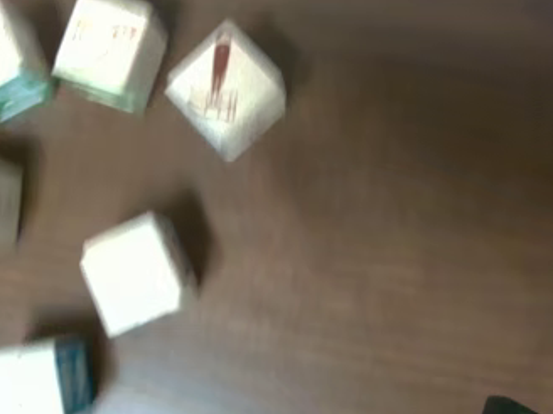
The ball block seen at (225, 83) measures 3.5 centimeters across.
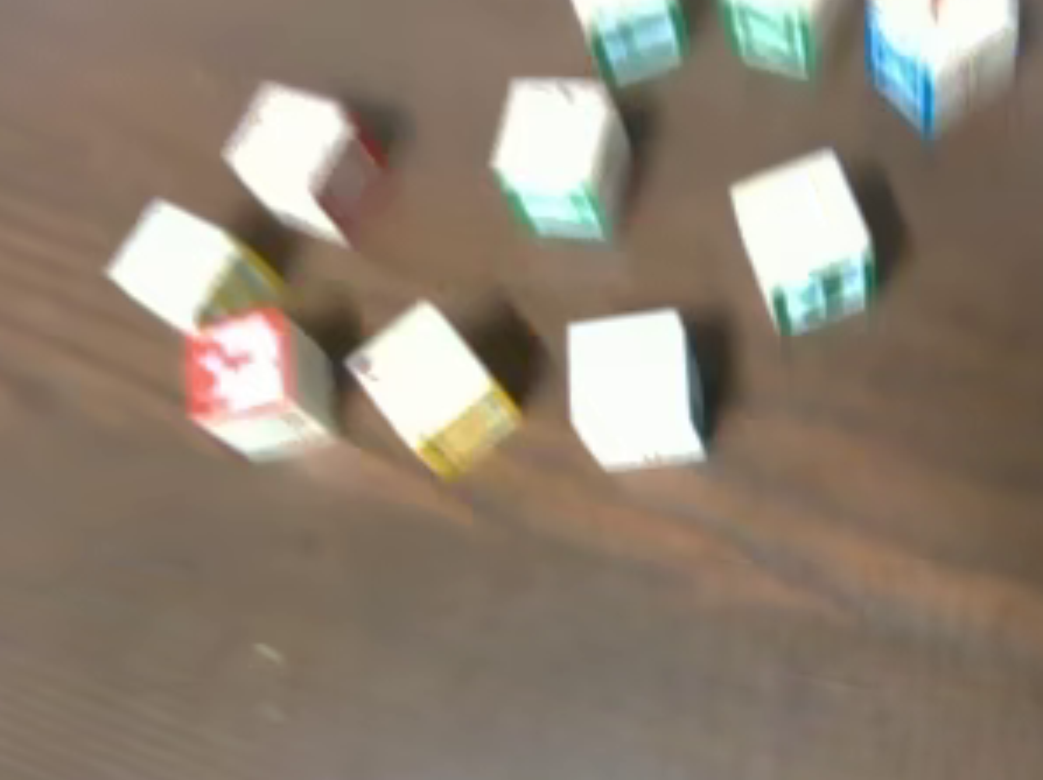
The bee block seen at (799, 222) measures 3.0 centimeters across.
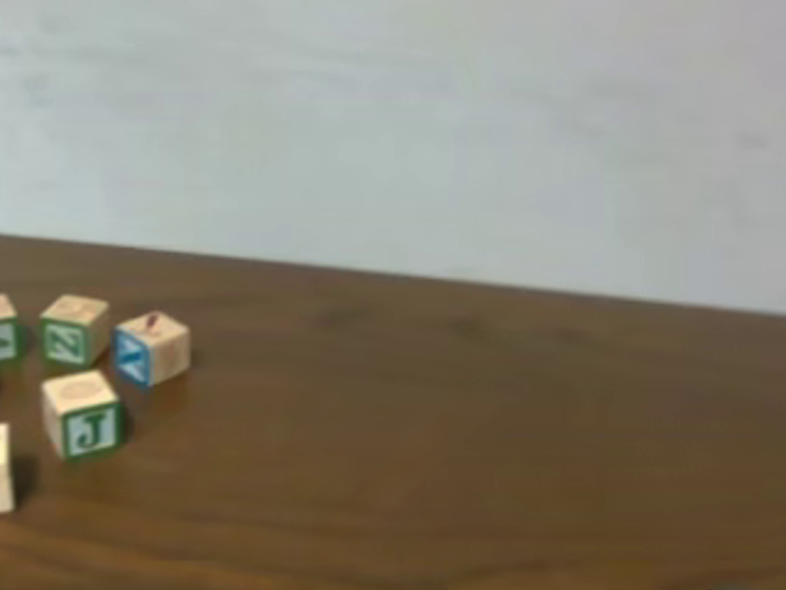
The football block seen at (82, 412) measures 3.6 centimeters across.
